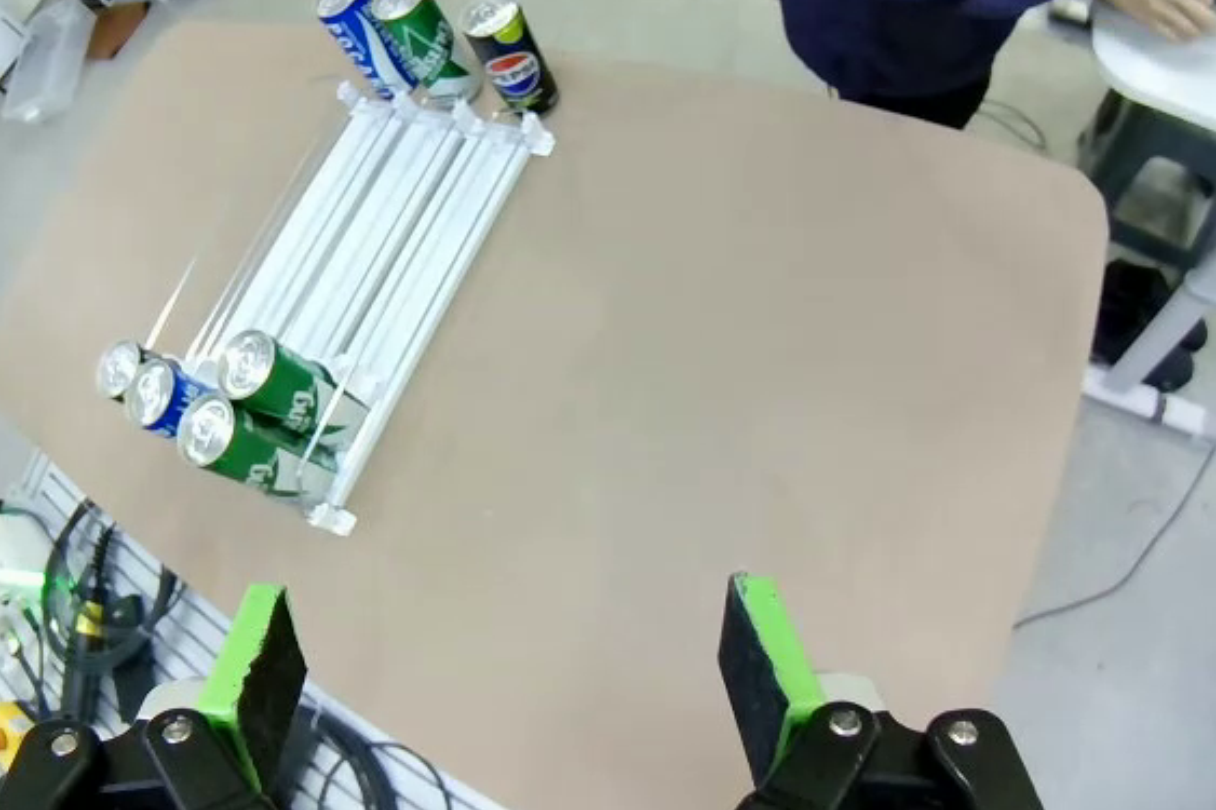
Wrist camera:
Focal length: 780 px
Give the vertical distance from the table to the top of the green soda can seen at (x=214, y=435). 5.7 inches
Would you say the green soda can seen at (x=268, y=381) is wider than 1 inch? yes
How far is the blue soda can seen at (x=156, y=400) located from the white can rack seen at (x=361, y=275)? 8.7 inches
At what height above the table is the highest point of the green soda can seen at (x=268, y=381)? 5.7 inches
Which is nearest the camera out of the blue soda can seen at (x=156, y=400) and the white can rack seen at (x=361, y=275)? the blue soda can
